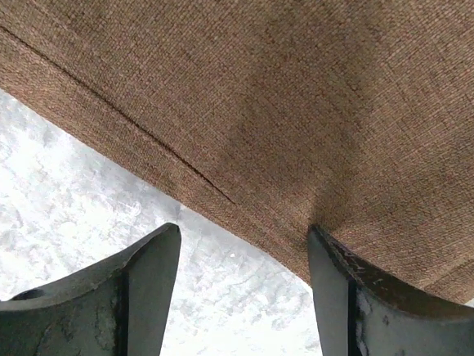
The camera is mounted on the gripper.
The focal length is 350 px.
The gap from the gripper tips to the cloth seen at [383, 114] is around 2.8 in.
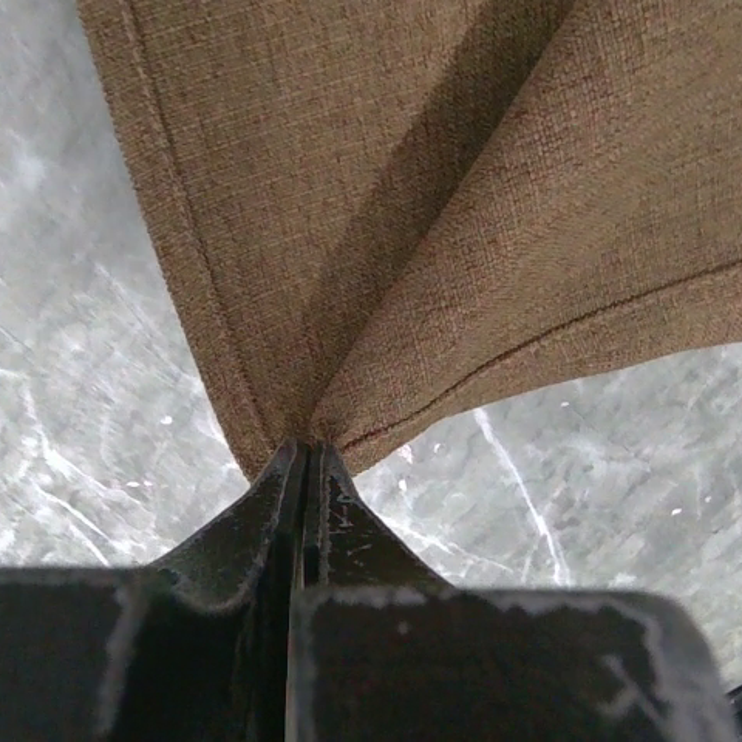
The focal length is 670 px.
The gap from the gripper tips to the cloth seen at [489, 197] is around 2.7 in.
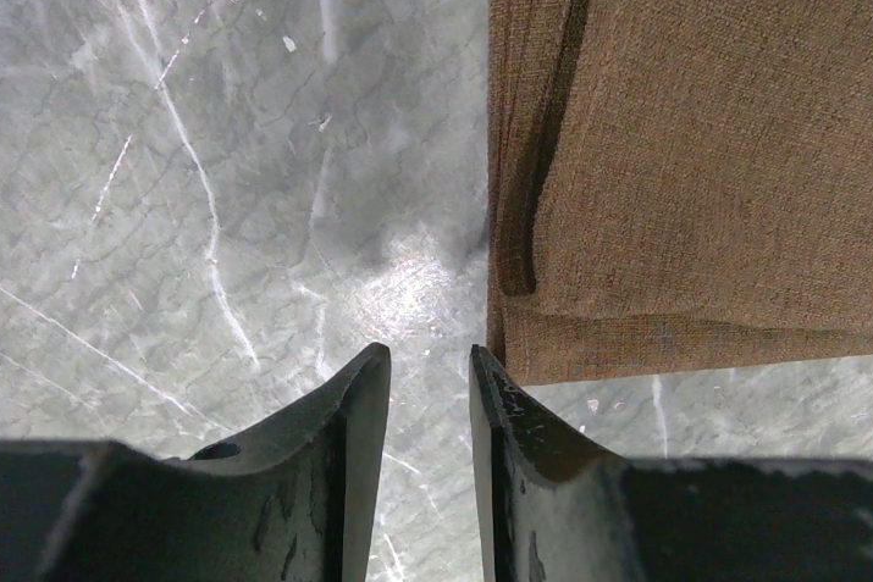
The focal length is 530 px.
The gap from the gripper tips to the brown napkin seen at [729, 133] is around 4.3 in.
